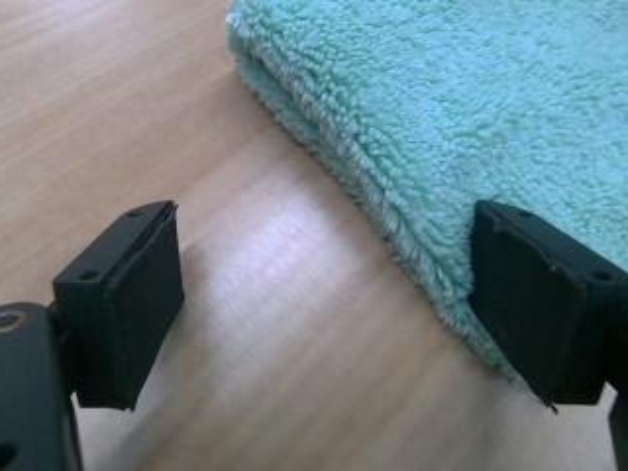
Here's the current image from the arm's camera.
What's farther from the viewpoint: the spot at 4,99 or the spot at 311,48? Use a full sentence. Answer: For the spot at 4,99 versus the spot at 311,48, the deeper object is the spot at 4,99.
Is the spot at 44,22 less than 30 centimetres out from the lens? Reply YES or NO. Answer: YES
The spot at 381,375 — depth? Use a full sentence. Answer: The depth of the spot at 381,375 is 10.1 centimetres.
If I'm looking through this camera, how far away is the spot at 548,252? Use a full sentence. Answer: Looking through the camera, the spot at 548,252 is about 7.4 centimetres away.
Depth of the spot at 387,324 from the viewer? Use a full sentence. Answer: The camera sees the spot at 387,324 at a depth of 10.6 centimetres.
Give me the depth of the spot at 511,428. Use a full sentence. Answer: The estimated depth of the spot at 511,428 from the camera is 9.9 centimetres.
Say how far the spot at 44,22 is from the spot at 511,428. Use a full sentence. Answer: The segment joining the spot at 44,22 and the spot at 511,428 has a length of 17.9 centimetres.
